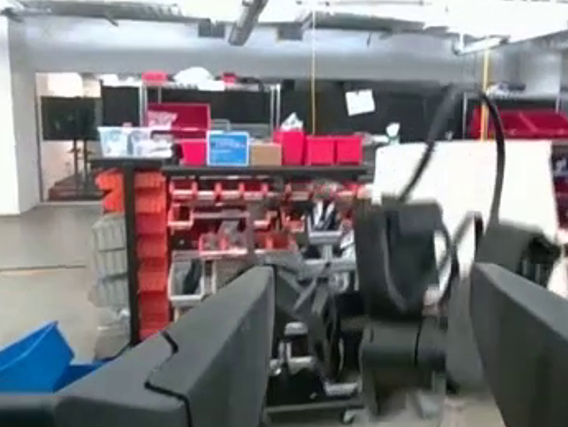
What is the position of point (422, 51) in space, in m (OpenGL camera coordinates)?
(1.477, 1.717, -5.498)

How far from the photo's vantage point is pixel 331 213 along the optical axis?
2549mm

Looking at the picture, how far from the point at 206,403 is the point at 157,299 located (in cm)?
288.7

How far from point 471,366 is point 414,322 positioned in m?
0.050

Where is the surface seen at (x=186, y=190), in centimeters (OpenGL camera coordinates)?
(-44.9, 10.9, -251.0)

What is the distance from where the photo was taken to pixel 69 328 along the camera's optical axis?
133.23 inches

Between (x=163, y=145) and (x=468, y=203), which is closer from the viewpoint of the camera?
(x=468, y=203)

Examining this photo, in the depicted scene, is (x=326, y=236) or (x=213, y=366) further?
(x=326, y=236)

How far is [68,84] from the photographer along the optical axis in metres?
5.500

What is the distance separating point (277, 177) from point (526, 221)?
1.933m

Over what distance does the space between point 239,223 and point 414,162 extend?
1.979 metres

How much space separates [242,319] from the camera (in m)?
0.080

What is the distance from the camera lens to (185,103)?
4.640m

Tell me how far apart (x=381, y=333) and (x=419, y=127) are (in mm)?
5451

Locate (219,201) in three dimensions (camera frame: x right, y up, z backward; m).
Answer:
(-0.295, 0.055, -2.503)

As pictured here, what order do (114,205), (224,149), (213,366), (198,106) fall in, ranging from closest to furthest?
(213,366)
(224,149)
(114,205)
(198,106)

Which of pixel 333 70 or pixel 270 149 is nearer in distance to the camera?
pixel 270 149

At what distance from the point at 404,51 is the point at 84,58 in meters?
3.286

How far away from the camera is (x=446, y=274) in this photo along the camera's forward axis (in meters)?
0.349

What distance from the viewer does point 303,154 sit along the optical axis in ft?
8.272

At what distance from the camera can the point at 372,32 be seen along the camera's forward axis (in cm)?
542.4

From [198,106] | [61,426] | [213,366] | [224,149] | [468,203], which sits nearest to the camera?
[61,426]

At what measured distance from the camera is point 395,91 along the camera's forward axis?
5489mm
